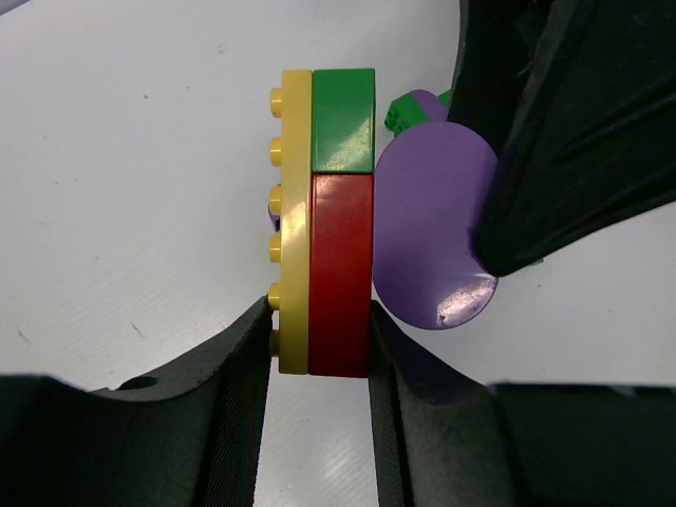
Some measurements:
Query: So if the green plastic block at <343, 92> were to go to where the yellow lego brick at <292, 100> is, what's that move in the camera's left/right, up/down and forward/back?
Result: Left by 1.6 centimetres, down by 0.2 centimetres, forward by 0.2 centimetres
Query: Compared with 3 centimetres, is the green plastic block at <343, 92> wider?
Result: No
